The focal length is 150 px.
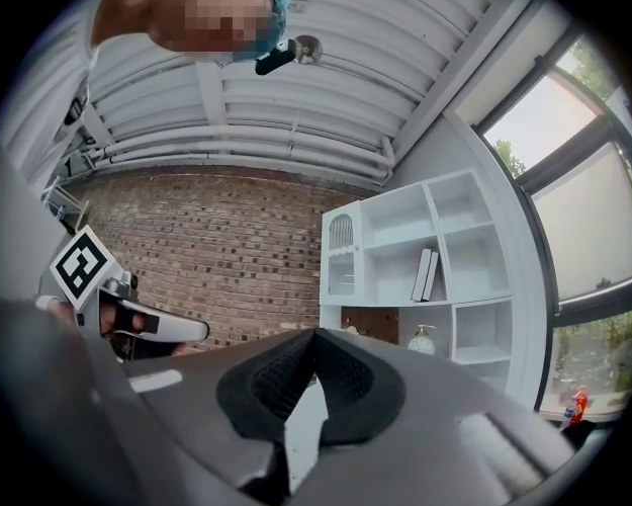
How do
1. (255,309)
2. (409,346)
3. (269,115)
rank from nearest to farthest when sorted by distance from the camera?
1. (409,346)
2. (255,309)
3. (269,115)

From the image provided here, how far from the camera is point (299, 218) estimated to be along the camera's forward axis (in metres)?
1.358

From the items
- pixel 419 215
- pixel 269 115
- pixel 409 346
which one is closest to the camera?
pixel 409 346

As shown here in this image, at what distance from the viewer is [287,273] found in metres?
1.186

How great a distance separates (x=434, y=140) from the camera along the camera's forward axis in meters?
0.972

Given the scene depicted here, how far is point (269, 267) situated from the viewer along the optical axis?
1.169 meters

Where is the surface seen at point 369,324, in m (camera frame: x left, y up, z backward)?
(-0.462, -0.615, -1.212)

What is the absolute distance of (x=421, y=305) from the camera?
61.2 centimetres

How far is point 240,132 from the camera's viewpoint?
998mm

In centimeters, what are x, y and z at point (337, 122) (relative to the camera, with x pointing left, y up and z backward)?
(-21.7, 132.5, -127.9)

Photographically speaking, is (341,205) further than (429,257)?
Yes

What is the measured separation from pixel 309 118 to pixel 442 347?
2061mm

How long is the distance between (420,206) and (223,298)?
152.9 cm

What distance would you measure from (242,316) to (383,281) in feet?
3.371

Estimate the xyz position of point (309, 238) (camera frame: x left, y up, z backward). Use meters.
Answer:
(0.053, 0.127, -1.321)

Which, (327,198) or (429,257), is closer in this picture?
(429,257)

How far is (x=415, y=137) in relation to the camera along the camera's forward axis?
3.613 feet

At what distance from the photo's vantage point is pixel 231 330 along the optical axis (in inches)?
38.05

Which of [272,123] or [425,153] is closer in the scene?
[425,153]

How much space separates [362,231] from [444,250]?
447 millimetres

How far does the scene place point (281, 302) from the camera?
1.114 m

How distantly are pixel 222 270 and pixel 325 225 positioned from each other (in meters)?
0.855

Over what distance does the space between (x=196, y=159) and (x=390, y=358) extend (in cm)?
215.0
